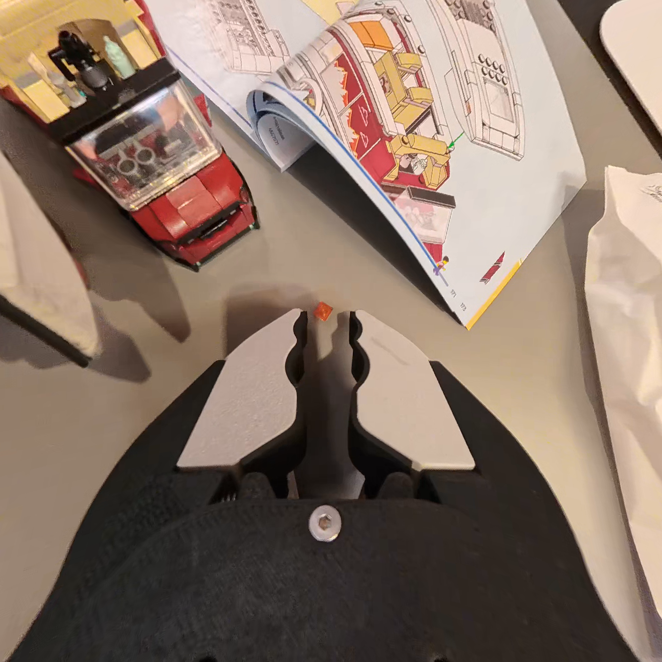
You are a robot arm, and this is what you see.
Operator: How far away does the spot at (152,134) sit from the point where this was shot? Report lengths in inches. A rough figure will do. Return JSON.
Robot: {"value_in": 4}
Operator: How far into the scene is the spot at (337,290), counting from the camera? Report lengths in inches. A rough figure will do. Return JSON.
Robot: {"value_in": 6}
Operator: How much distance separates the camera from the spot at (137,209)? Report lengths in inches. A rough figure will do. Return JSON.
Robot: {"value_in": 4}
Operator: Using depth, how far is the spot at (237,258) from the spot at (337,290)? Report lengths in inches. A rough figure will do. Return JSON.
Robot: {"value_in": 2}
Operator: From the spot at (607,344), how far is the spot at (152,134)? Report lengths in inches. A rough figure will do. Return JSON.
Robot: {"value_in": 9}
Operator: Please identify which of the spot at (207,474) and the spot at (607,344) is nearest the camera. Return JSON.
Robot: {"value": "spot at (207,474)"}
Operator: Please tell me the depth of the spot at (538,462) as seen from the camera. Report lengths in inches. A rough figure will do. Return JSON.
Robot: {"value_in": 6}
